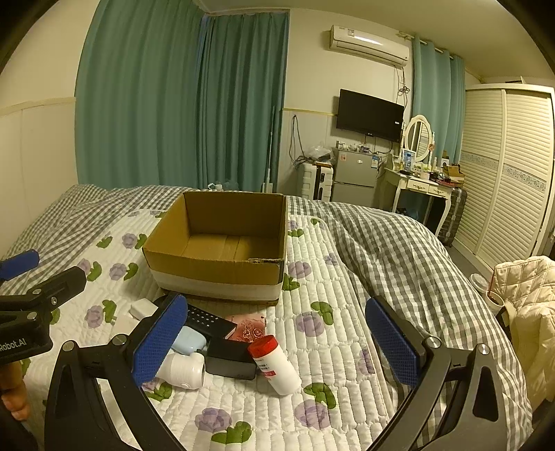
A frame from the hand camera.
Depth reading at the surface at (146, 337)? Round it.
6 cm

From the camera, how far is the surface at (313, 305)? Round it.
33 cm

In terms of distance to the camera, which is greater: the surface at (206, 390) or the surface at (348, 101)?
the surface at (348, 101)

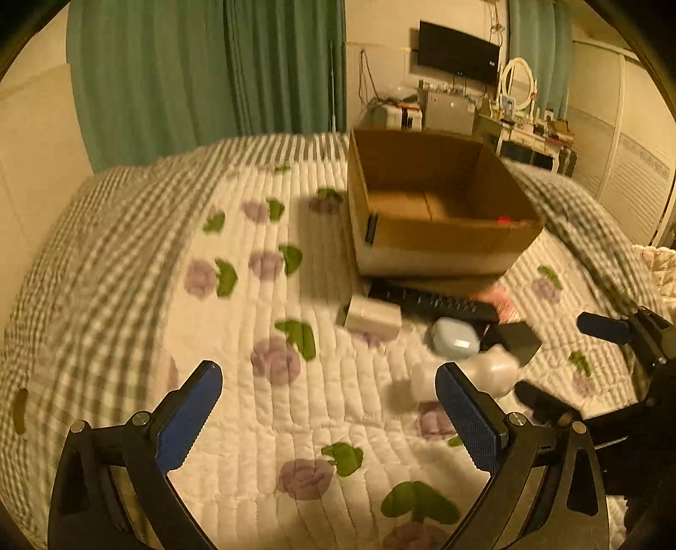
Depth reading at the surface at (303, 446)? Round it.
18 cm

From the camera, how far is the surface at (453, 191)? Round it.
40 cm

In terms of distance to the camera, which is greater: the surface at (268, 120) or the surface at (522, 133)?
the surface at (268, 120)

